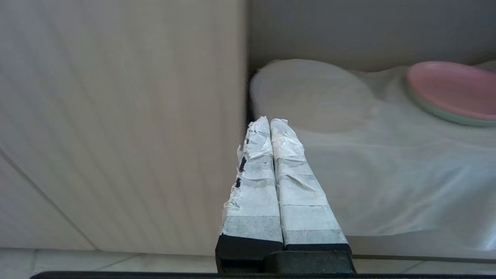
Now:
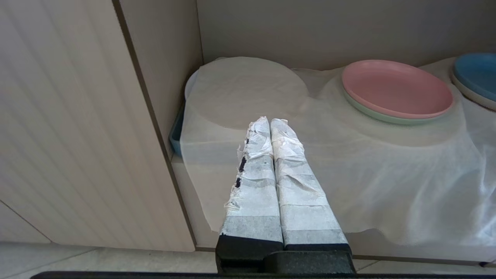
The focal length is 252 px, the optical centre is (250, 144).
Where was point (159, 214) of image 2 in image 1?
[218, 219]
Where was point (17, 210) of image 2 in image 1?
[72, 218]
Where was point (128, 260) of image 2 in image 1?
[171, 265]
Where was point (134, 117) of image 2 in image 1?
[223, 123]
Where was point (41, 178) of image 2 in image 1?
[107, 185]
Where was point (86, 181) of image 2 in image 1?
[153, 188]
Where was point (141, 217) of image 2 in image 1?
[198, 223]
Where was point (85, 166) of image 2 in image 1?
[156, 173]
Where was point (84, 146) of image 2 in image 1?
[162, 152]
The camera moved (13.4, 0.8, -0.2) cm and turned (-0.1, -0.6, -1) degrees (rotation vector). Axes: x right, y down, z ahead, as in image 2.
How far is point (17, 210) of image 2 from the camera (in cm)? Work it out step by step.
Same point in image 1: (72, 218)
Lens distortion: small
Without the rotation = (72, 218) rotated by (0.1, 0.6, 1) degrees = (75, 214)
Disparity in x = 75 - 17 = 58 px
Pixels from centre = 75 - 250 = -175 px
Depth = (focal length * move right - pixels from centre * move ahead) / disparity = (252 * 13.4 - (-175) * (-0.2)) / 58 = (3376.8 - 35) / 58 = 3341.8 / 58 = 57.6 cm
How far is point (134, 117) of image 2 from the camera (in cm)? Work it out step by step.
Same point in image 1: (223, 123)
Lens distortion: small
Without the rotation = (223, 123) rotated by (0.1, 0.6, 1) degrees = (226, 122)
Disparity in x = 226 - 134 = 92 px
Pixels from centre = 226 - 250 = -24 px
Depth = (focal length * move right - pixels from centre * move ahead) / disparity = (252 * 13.4 - (-24) * (-0.2)) / 92 = (3376.8 - 4.8) / 92 = 3372 / 92 = 36.7 cm
